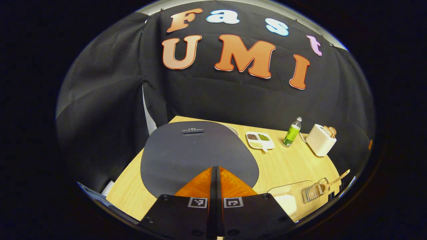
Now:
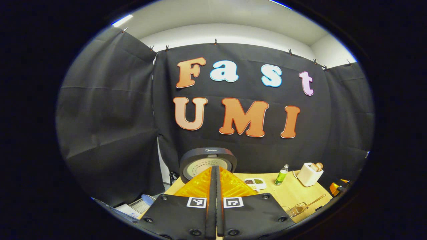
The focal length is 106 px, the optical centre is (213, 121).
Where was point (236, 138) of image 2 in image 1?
[236, 76]
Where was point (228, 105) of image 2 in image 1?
[226, 41]
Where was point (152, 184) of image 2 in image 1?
[138, 146]
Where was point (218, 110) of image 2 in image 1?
[214, 46]
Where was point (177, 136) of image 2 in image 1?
[165, 82]
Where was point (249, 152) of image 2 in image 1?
[251, 97]
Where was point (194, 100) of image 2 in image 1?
[185, 38]
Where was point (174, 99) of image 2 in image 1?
[163, 42]
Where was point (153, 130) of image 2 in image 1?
[137, 76]
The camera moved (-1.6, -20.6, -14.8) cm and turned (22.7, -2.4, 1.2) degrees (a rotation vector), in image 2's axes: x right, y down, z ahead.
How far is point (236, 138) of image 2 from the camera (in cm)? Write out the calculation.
In image 1: (236, 76)
Lens distortion: too large to triangulate
Estimated depth ~ 82.2 cm
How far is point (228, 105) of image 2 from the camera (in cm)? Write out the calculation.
In image 1: (226, 41)
Lens distortion: too large to triangulate
Estimated depth ~ 80.8 cm
